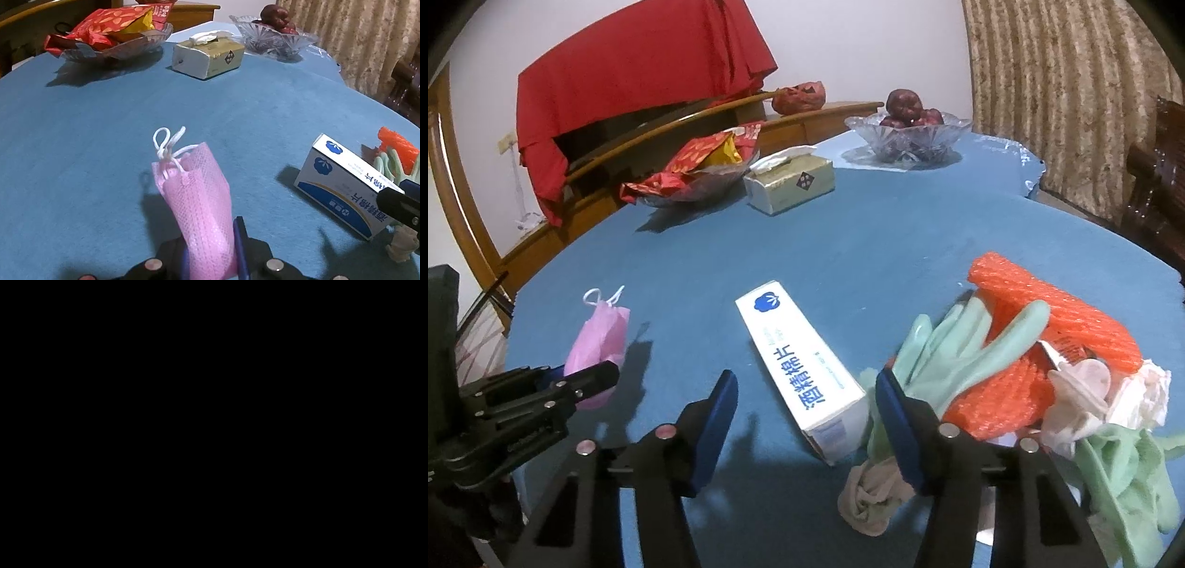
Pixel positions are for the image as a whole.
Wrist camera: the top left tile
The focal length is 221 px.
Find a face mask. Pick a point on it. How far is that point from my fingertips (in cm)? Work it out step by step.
Where the fingertips would meet: pixel (213, 228), depth ≈ 13.1 cm
Face mask: pixel (198, 208), depth ≈ 10.4 cm
Forward = object depth - fingertip depth = 10.4 - 13.1 = -2.7 cm
Right of the fingertips ≈ -0.7 cm
Down from the fingertips ≈ -1.7 cm
Total distance = √(forward² + right² + down²) = √((-2.7)² + (-0.7)² + (-1.7)²) = 3.3 cm
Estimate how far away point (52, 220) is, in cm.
15.5
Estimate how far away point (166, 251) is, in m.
0.09
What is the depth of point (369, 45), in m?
1.43
